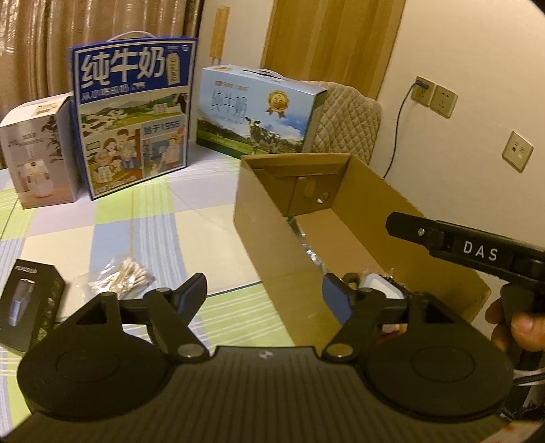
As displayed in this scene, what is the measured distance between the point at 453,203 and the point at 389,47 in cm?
59.5

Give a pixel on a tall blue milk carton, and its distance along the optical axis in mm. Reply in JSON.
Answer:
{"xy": [133, 116], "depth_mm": 371}

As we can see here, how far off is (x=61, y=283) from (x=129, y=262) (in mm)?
111

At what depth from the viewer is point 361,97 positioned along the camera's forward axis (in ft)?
2.453

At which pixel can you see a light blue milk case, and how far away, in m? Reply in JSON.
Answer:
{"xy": [259, 113], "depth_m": 0.514}

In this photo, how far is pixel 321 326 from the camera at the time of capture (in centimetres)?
21.9

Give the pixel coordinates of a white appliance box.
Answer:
(37,149)

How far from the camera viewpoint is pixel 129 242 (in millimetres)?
352

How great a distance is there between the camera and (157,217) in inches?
15.96

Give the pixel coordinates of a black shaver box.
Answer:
[24, 303]

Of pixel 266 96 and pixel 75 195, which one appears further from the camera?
pixel 266 96

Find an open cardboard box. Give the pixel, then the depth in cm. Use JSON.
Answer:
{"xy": [272, 245], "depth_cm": 29.0}

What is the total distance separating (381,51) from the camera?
69.6 centimetres

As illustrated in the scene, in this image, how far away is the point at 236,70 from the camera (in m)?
0.516

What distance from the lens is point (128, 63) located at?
30.5cm

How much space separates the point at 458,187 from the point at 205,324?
0.799m

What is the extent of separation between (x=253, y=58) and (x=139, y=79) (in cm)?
39.7

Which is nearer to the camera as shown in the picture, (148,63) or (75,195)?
(148,63)

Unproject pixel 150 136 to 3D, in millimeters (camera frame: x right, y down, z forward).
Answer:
(-214, -147, 422)

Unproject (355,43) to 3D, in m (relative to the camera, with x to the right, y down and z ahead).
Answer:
(0.289, -0.553, 0.641)

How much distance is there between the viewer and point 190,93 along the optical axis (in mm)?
428

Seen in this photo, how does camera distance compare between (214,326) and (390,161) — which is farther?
(390,161)
